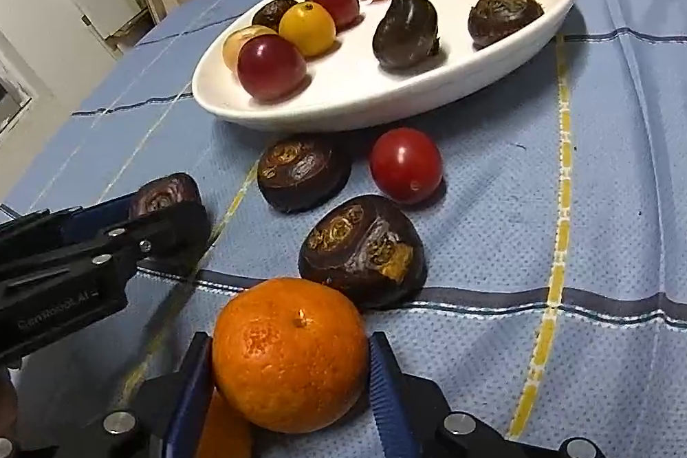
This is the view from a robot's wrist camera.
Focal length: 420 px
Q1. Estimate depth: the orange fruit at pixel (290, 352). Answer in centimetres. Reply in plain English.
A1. Approximately 10.4 cm.

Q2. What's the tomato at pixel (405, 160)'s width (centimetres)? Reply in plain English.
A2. Close to 2.9 cm.

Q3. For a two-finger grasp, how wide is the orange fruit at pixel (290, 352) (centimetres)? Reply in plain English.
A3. That'd be about 4.2 cm.

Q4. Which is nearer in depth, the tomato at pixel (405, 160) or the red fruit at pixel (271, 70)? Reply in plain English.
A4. It looks like the tomato is nearer.

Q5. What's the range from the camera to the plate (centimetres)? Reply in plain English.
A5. Depth: 15.2 cm.

